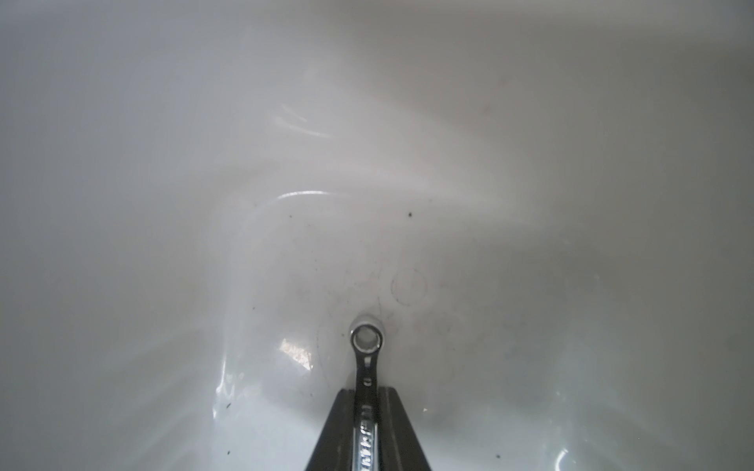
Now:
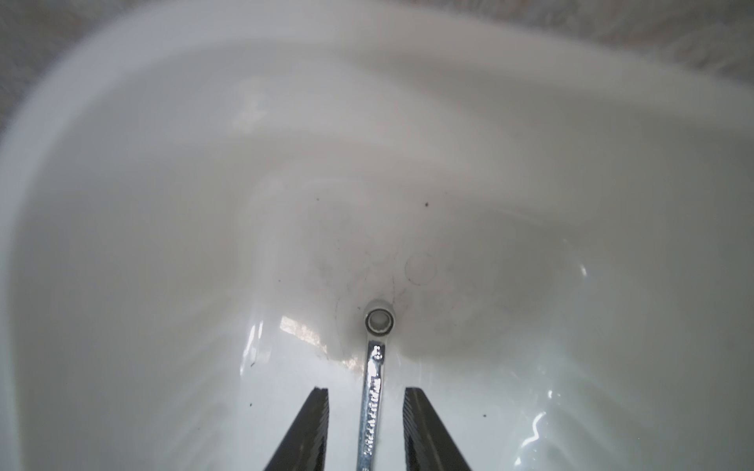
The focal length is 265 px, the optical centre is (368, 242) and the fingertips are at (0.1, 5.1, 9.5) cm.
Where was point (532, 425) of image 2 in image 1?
[554, 465]
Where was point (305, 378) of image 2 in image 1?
[289, 418]
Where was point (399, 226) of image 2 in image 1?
[382, 240]
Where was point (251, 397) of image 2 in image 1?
[229, 445]
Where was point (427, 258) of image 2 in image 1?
[415, 274]
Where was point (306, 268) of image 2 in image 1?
[282, 290]
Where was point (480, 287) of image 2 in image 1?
[478, 304]
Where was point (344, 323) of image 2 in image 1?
[327, 351]
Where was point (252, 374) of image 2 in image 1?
[229, 417]
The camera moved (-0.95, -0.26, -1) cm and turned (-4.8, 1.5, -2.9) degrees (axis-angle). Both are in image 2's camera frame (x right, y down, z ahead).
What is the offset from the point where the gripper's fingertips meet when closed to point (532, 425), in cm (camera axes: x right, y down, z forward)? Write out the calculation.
Match in image 1: (554, 465)
Lens distortion: small, but non-square pixels can throw off triangulation
Depth ≈ 12.0 cm
Right of the camera ≈ 7.5 cm
Down from the camera ≈ 7.8 cm
From the fingertips = (right, down, depth) - fingertips = (7.5, 7.8, 12.0) - (0.1, 5.1, 9.5) = (7.4, 2.7, 2.5) cm
Between the fingers? no
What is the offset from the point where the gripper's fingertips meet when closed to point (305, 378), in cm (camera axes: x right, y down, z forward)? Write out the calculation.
Match in image 1: (289, 418)
Lens distortion: small
Corrected for the turn = (289, 418) rotated by (4.8, -1.5, 2.9) degrees = (278, 385)
Disparity in x = 278 - 305 = -27 px
Pixels from centre = 278 - 368 = -90 px
Depth = (focal length × move right - pixels from centre × move ahead) / disparity = (265 × (-0.95) - (-90) × (-1)) / (-27) = (-251.75 - 90) / (-27) = -341.75 / (-27) = 12.7 cm
Right of the camera ≈ -3.0 cm
Down from the camera ≈ 6.1 cm
From the fingertips = (right, down, depth) - fingertips = (-3.0, 6.1, 12.7) - (0.1, 5.1, 9.5) = (-3.1, 1.0, 3.2) cm
Between the fingers? no
